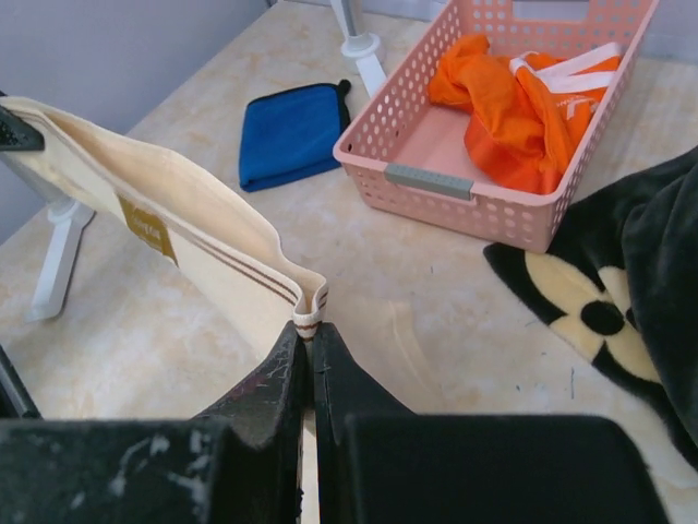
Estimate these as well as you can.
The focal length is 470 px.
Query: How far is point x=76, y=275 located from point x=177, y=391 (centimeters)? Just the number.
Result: 25.5
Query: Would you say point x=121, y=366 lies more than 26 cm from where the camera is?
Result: yes
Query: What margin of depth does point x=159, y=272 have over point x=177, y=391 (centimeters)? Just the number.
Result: 9.8
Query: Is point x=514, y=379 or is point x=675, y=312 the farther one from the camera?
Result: point x=514, y=379
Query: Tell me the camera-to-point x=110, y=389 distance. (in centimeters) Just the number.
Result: 47.5
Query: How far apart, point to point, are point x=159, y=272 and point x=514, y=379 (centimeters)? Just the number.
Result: 40.3
